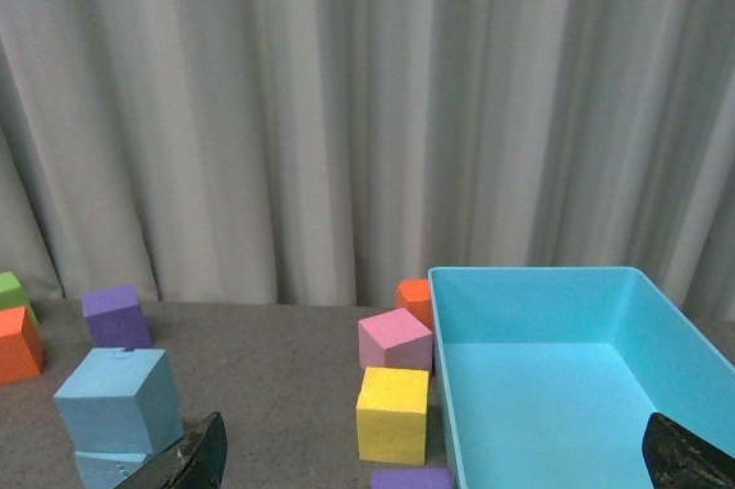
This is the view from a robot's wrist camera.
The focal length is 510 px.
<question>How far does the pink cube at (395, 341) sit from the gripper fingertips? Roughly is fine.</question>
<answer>17 inches</answer>
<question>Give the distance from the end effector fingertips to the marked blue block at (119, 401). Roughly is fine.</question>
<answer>14 inches</answer>
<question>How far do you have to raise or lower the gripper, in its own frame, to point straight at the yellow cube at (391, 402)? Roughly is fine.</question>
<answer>down 8 inches</answer>
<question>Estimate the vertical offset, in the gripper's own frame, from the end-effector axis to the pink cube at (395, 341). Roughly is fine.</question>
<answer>down 9 inches</answer>
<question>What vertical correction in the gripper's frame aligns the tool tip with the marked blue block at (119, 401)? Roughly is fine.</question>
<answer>down 7 inches</answer>
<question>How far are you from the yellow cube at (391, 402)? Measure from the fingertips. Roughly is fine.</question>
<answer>13 inches</answer>
